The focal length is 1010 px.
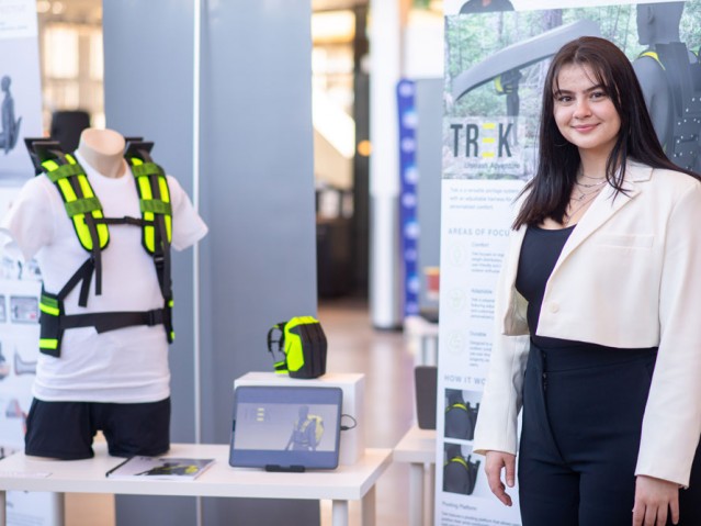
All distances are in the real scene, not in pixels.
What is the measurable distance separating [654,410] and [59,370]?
175 cm

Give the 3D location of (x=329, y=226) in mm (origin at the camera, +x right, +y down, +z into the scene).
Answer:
(-263, -456, 12734)

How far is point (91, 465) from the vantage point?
294 cm

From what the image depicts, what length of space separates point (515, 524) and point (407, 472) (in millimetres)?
2185

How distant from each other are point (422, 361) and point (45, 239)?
11.1 ft

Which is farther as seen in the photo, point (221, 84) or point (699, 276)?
point (221, 84)

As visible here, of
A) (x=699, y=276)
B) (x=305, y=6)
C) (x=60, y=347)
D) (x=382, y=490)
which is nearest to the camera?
(x=699, y=276)

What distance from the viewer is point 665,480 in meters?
1.83

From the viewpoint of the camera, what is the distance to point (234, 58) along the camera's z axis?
3.53 meters

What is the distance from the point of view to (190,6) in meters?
3.56

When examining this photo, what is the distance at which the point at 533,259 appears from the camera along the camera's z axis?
202 centimetres

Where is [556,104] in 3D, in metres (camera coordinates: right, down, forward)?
(0.41, -0.32, 2.02)

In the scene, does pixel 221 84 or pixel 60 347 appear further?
pixel 221 84

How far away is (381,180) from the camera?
32.4ft

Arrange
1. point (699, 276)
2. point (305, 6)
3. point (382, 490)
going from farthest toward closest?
point (382, 490)
point (305, 6)
point (699, 276)

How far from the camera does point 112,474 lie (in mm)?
2809

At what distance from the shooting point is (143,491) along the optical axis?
276 centimetres

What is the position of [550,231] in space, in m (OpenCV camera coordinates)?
(0.40, -0.06, 2.01)

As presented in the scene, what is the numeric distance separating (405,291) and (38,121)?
6.11 meters

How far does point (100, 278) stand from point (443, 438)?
1111 millimetres

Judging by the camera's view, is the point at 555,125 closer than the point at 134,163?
Yes

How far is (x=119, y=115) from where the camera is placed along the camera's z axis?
144 inches

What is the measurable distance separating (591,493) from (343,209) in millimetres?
11361
